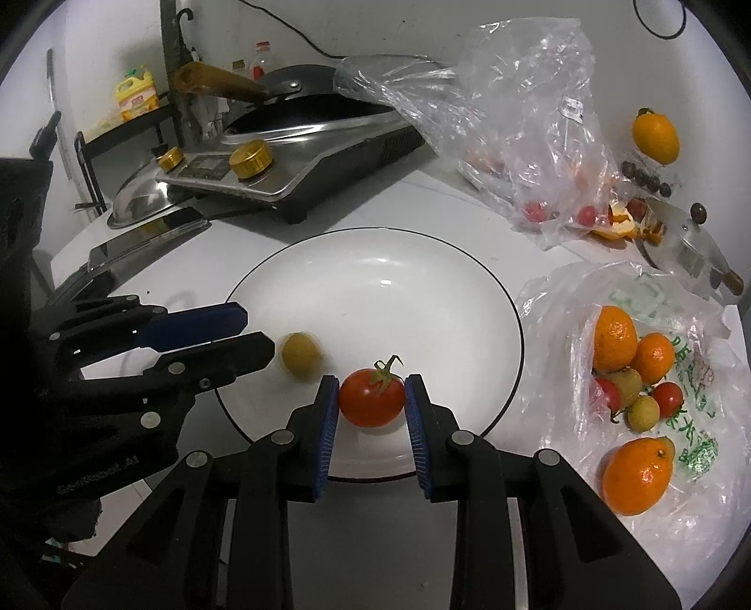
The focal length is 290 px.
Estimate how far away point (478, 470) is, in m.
0.061
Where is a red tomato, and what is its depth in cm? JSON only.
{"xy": [371, 398], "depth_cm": 11.3}
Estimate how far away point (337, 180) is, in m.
0.307
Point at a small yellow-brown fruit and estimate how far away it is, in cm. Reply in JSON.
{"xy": [301, 353], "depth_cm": 15.6}
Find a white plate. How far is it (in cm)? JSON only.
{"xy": [375, 263], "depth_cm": 21.3}
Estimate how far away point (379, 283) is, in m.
0.209
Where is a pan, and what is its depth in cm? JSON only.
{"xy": [313, 111], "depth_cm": 31.8}
